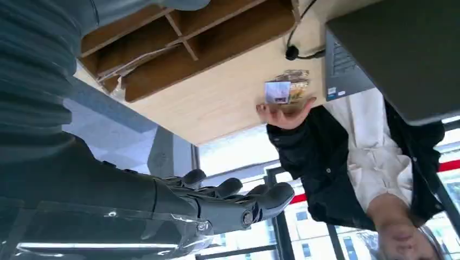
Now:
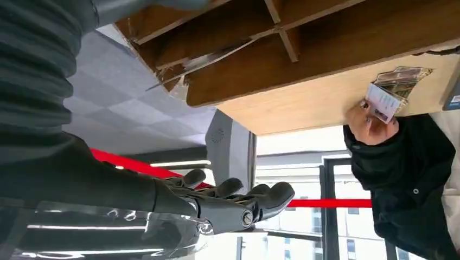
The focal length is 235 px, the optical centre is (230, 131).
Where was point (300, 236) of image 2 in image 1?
[259, 249]
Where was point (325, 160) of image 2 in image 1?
[267, 170]
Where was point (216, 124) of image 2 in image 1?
[157, 148]
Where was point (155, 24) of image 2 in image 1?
[95, 41]
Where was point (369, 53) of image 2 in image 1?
[236, 50]
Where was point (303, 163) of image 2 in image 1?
[251, 176]
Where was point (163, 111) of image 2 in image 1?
[97, 146]
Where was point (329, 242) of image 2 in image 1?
[284, 248]
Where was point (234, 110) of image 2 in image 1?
[170, 120]
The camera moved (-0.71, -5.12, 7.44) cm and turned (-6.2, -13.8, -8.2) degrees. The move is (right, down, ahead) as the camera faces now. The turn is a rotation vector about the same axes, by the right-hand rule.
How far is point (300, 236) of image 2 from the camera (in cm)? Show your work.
In image 1: (259, 249)
Lens distortion: small
Corrected for the turn = (259, 249) rotated by (6.2, 13.8, 8.2) degrees = (300, 231)
Disparity in y = 231 - 236 = -5 px, too small to triangulate
Estimated depth ≈ 345.3 cm
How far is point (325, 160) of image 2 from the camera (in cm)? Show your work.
In image 1: (267, 170)
Lens distortion: small
Corrected for the turn = (267, 170) rotated by (6.2, 13.8, 8.2) degrees = (323, 155)
Disparity in y = 155 - 160 = -5 px, too small to triangulate
Estimated depth ≈ 352.1 cm
